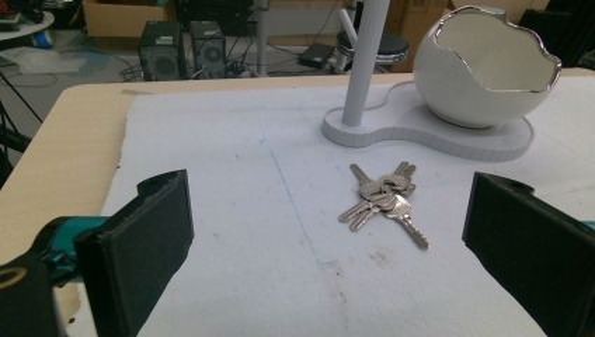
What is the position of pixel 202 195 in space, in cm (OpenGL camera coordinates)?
(-7.4, -2.1, -23.8)

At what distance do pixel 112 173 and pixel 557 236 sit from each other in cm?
30.9

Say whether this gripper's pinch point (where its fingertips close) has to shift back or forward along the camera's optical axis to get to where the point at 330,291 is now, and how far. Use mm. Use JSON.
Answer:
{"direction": "forward", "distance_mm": 72}

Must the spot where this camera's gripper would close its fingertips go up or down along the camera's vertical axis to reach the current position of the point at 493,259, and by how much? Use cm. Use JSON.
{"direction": "down", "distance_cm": 1.8}

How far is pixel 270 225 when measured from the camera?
0.725 feet

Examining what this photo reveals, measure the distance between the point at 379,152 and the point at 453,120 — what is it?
96 millimetres

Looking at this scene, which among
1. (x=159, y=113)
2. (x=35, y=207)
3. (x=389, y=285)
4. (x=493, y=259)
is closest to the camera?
(x=493, y=259)

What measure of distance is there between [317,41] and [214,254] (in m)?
2.460

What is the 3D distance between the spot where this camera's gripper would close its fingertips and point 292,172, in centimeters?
15.7

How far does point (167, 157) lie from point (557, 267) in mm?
268

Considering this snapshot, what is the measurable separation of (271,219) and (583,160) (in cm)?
35.0

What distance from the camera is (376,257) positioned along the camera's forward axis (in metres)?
0.208

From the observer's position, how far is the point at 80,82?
5.884 ft

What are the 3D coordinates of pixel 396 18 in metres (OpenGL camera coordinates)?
(0.695, 1.054, -2.134)

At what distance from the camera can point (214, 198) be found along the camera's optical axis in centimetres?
23.6

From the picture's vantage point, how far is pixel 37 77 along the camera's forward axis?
5.842ft

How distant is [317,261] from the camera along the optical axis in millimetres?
201

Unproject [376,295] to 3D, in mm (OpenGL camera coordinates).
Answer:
(48, -78, -186)

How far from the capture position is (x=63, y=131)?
0.322 m

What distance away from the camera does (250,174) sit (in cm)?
26.2

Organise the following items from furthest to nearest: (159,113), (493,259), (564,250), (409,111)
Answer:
1. (409,111)
2. (159,113)
3. (493,259)
4. (564,250)

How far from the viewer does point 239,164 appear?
0.270 m

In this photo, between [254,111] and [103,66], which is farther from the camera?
[103,66]

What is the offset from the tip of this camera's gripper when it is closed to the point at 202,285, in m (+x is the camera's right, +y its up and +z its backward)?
(-0.066, -0.062, -0.067)

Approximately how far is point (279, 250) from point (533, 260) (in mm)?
154

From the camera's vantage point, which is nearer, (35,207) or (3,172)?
(35,207)

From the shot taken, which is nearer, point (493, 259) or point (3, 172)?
point (493, 259)
